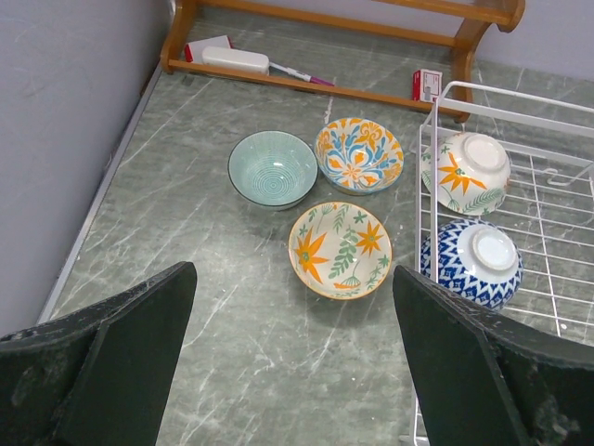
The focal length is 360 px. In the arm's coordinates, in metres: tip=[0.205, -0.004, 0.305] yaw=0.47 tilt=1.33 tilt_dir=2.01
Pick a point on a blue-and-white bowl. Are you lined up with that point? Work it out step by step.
Blue-and-white bowl: pixel (481, 268)
Where the gripper would land, going straight down: (272, 356)
Error right in the picture ~ 0.212 m
Error up in the picture ~ 0.080 m
Picture right, in the arm's axes = (cos(yaw), sin(yaw)) = (cos(0.47), sin(0.47)) = (0.892, 0.453)
Picture up, in the arm's axes = (-sin(yaw), cos(yaw)) = (-0.453, 0.892)
Move = error right * picture right + error up * picture up = 0.212 * (0.892, 0.453) + 0.080 * (-0.453, 0.892) = (0.153, 0.167) m
New position = tip + move = (0.205, -0.004) + (0.153, 0.167) = (0.358, 0.163) m
Length of the move = sqrt(0.153**2 + 0.167**2) = 0.226 m
Lined up (within 0.02 m)? 0.226 >= 0.02, so no
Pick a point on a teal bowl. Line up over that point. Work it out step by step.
Teal bowl: pixel (273, 166)
Where the gripper would land, going straight down: (272, 356)
Error right in the picture ~ -0.009 m
Error up in the picture ~ 0.236 m
Picture right, in the arm's axes = (cos(yaw), sin(yaw)) = (cos(0.47), sin(0.47)) = (0.892, 0.453)
Picture up, in the arm's axes = (-sin(yaw), cos(yaw)) = (-0.453, 0.892)
Move = error right * picture right + error up * picture up = -0.009 * (0.892, 0.453) + 0.236 * (-0.453, 0.892) = (-0.115, 0.206) m
New position = tip + move = (0.205, -0.004) + (-0.115, 0.206) = (0.090, 0.202) m
Length of the move = sqrt((-0.115)**2 + 0.206**2) = 0.236 m
Lined up before moving (within 0.02 m)? 0.236 >= 0.02, so no
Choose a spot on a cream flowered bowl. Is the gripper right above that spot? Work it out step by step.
Cream flowered bowl: pixel (339, 243)
Where the gripper would land, going straight down: (272, 356)
Error right in the picture ~ 0.080 m
Error up in the picture ~ 0.138 m
Picture right, in the arm's axes = (cos(yaw), sin(yaw)) = (cos(0.47), sin(0.47)) = (0.892, 0.453)
Picture up, in the arm's axes = (-sin(yaw), cos(yaw)) = (-0.453, 0.892)
Move = error right * picture right + error up * picture up = 0.080 * (0.892, 0.453) + 0.138 * (-0.453, 0.892) = (0.009, 0.159) m
New position = tip + move = (0.205, -0.004) + (0.009, 0.159) = (0.214, 0.155) m
Length of the move = sqrt(0.009**2 + 0.159**2) = 0.159 m
Lined up (within 0.02 m)? 0.159 >= 0.02, so no
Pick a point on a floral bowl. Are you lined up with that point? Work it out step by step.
Floral bowl: pixel (473, 162)
Where the gripper would land, going straight down: (272, 356)
Error right in the picture ~ 0.232 m
Error up in the picture ~ 0.215 m
Picture right, in the arm's axes = (cos(yaw), sin(yaw)) = (cos(0.47), sin(0.47)) = (0.892, 0.453)
Picture up, in the arm's axes = (-sin(yaw), cos(yaw)) = (-0.453, 0.892)
Move = error right * picture right + error up * picture up = 0.232 * (0.892, 0.453) + 0.215 * (-0.453, 0.892) = (0.110, 0.297) m
New position = tip + move = (0.205, -0.004) + (0.110, 0.297) = (0.315, 0.293) m
Length of the move = sqrt(0.110**2 + 0.297**2) = 0.317 m
Lined up (within 0.02 m)? 0.317 >= 0.02, so no
